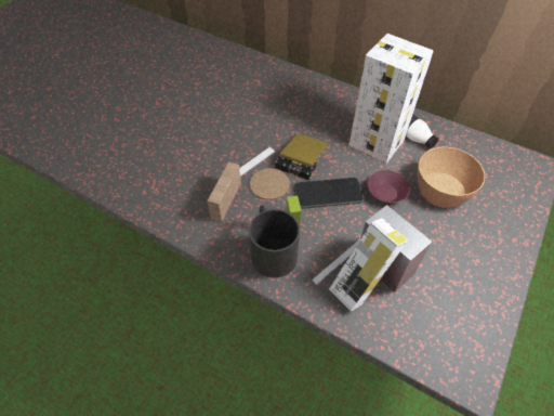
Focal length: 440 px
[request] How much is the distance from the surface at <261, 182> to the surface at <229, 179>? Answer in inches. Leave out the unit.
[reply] 4
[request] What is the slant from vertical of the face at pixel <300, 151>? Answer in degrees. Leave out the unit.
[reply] 76
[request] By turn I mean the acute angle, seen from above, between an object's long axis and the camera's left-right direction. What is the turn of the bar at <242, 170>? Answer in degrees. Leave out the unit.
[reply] 45
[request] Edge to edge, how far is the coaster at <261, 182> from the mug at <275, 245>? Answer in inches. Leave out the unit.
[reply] 3
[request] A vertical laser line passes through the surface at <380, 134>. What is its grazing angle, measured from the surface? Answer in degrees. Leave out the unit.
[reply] 0
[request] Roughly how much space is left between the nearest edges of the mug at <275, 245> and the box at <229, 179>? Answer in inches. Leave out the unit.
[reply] 3
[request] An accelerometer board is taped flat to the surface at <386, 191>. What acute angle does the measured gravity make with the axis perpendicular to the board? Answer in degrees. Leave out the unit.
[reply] 1
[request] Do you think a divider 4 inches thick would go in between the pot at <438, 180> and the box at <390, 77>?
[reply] nope
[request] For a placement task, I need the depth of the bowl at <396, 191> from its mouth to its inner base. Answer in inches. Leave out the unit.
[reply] 1
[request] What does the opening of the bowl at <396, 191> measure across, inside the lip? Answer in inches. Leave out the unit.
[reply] 3
